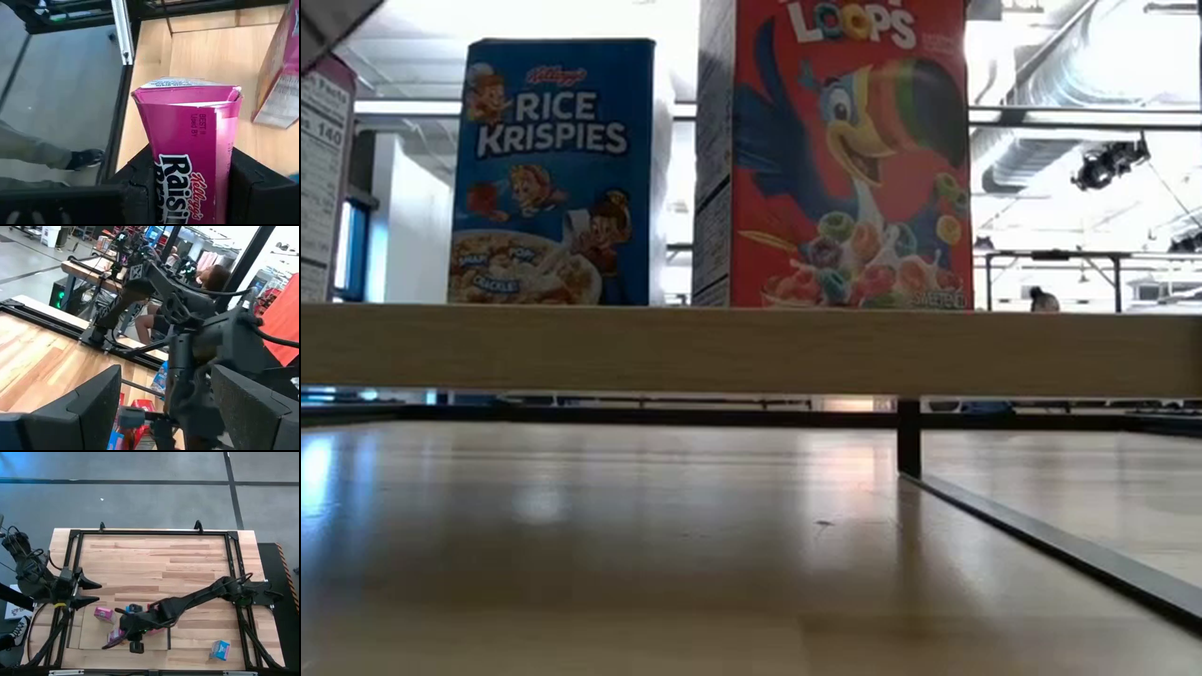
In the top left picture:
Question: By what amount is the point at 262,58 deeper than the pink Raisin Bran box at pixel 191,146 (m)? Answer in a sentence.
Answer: The camera's distance to the point at 262,58 is greater than its distance to the pink Raisin Bran box at pixel 191,146 by 0.195 m.

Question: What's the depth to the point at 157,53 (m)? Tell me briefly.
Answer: The depth of the point at 157,53 is 0.380 m.

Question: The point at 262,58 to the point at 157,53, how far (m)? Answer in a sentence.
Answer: The distance from the point at 262,58 to the point at 157,53 is 0.185 m.

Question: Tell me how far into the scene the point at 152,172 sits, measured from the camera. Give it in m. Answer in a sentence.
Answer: In this image, the depth of the point at 152,172 is roughly 0.073 m.

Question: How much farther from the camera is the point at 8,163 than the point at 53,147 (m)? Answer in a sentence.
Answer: The point at 8,163 sits deeper in the scene than the point at 53,147, by 0.307 m.

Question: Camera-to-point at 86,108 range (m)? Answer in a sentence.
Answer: The distance from the camera to the point at 86,108 comes out to 1.438 m.

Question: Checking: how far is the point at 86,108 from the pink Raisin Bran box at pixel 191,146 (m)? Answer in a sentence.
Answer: Measured point to point, the point at 86,108 and the pink Raisin Bran box at pixel 191,146 are 1.437 m apart.

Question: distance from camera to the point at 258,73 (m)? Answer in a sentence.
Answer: The point at 258,73 appears at a camera distance of 0.258 m.

